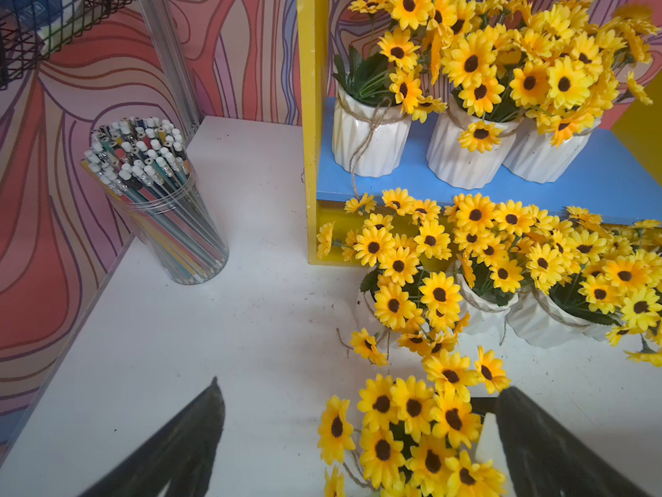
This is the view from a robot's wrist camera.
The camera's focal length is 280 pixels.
The surface at (122, 21) is how far from the camera, in centimetres? Format: JSON
Answer:
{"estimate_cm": 45.8}
Which is nearer to us in this shot, the surface at (83, 230) or the surface at (170, 249)? Format: JSON
Answer:
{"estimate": "surface at (170, 249)"}
Measure the straight-line distance from the surface at (170, 249) to the surface at (122, 21). Report lengths in centimetres. Format: JSON
Answer:
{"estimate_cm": 37.0}
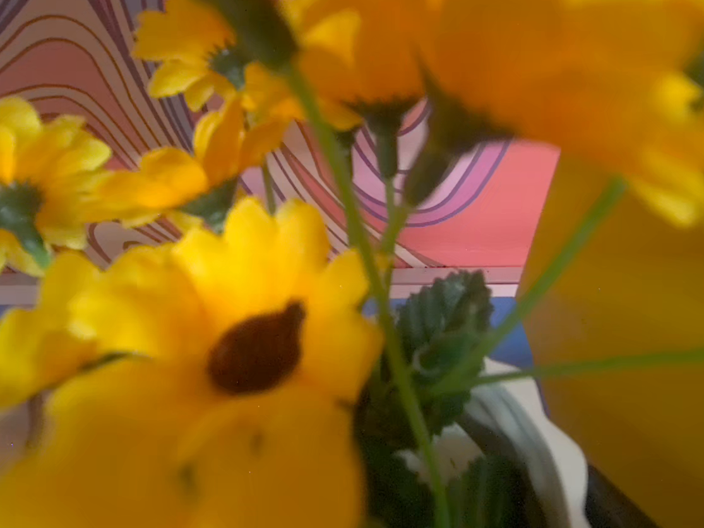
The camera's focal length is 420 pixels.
The surface at (1, 174) is how far from the camera, in centimetres? Format: JSON
Answer:
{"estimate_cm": 11.9}
Which is nearer to us in this shot, the surface at (79, 134) or the surface at (7, 26)? Format: JSON
Answer:
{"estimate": "surface at (79, 134)"}
Measure the straight-line distance from the surface at (79, 134) to the surface at (91, 37). Report lengths in centimetres. Format: JSON
Answer:
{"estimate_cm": 26.9}
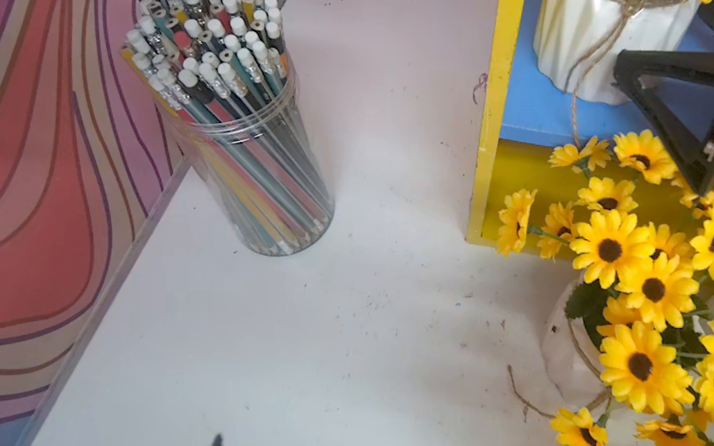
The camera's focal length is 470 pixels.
The surface at (674, 12) is how far from the camera, in centimetres? Format: JSON
Answer:
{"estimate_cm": 21.6}
Which is nearer to us in this shot, the surface at (307, 392) or the surface at (645, 148)? Format: JSON
Answer:
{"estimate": "surface at (645, 148)"}
Measure the straight-line distance from the surface at (158, 335) to the surface at (674, 12). Report lengths in centimetres. Format: JSON
Answer:
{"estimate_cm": 40.4}
